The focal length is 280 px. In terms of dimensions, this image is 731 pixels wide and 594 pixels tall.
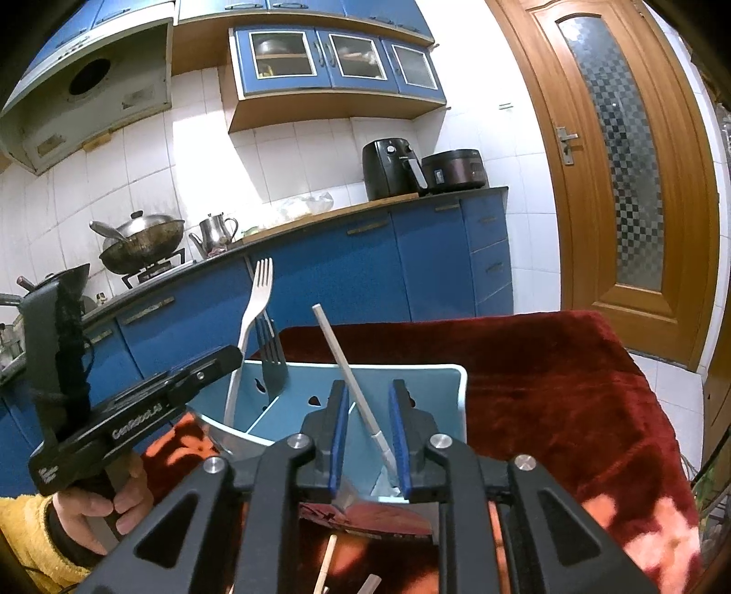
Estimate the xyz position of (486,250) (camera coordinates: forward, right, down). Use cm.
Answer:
(119.3, 55.8, -31.2)

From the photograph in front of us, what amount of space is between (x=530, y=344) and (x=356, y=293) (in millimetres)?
598

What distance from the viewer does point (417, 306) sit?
0.998 metres

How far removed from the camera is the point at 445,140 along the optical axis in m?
1.316

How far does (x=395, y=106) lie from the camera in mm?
1134

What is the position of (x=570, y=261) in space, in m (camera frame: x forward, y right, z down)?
(1.056, 0.971, -0.266)

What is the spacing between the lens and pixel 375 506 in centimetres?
11.9

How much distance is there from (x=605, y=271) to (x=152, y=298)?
165.1 centimetres

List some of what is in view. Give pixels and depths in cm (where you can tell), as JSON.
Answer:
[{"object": "light blue utensil caddy", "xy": [450, 379], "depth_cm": 13.7}, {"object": "red cloth", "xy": [548, 366], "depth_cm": 25.4}, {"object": "pale chopstick", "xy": [352, 379]}]

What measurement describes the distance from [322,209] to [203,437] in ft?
2.901

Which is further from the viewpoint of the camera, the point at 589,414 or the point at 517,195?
the point at 517,195

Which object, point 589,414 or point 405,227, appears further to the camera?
point 405,227

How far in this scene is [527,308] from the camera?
137.2cm

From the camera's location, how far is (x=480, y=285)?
3.966ft

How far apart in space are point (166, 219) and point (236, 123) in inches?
21.64

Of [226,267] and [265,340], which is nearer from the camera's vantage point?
[265,340]

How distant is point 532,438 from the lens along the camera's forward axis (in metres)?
0.184

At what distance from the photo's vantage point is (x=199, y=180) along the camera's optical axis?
2.965ft
